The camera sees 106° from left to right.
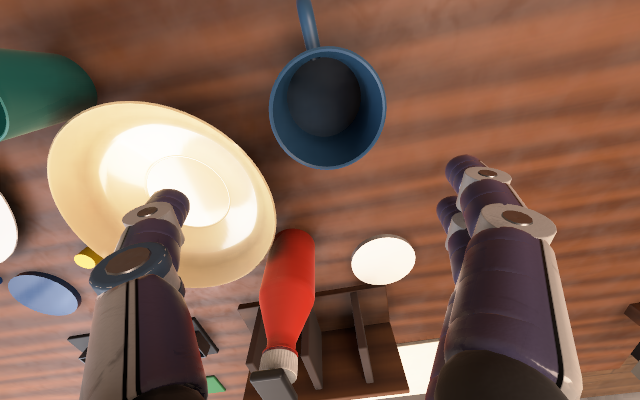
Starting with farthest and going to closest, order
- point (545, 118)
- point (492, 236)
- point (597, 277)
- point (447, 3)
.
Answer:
point (597, 277) → point (545, 118) → point (447, 3) → point (492, 236)

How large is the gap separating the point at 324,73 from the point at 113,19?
0.677 feet

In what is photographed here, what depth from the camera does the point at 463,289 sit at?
55mm

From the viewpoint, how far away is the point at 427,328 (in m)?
0.480

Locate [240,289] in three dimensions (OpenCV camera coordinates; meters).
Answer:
(-0.136, 0.153, 0.416)

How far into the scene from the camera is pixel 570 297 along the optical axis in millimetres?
442

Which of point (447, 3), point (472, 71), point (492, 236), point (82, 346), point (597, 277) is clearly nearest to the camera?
point (492, 236)

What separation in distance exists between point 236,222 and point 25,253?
1.110ft

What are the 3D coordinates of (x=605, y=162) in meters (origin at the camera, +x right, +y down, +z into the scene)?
(0.367, -0.048, 0.313)

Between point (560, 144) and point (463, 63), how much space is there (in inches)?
6.71

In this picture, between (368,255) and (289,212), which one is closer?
(289,212)

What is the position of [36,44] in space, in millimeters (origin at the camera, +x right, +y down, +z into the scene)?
(-280, -153, 240)

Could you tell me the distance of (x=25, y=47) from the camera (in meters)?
0.241

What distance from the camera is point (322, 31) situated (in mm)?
239

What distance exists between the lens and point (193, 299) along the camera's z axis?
1.398 feet

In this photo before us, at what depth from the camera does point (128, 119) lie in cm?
24.9

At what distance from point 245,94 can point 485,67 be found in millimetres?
258

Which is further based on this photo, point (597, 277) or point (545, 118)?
point (597, 277)

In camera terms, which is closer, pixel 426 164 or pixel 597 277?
pixel 426 164

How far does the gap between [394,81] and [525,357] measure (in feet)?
0.903

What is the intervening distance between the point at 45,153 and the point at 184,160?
0.551 ft

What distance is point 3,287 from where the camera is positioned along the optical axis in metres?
0.403

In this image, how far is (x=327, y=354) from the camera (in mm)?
420
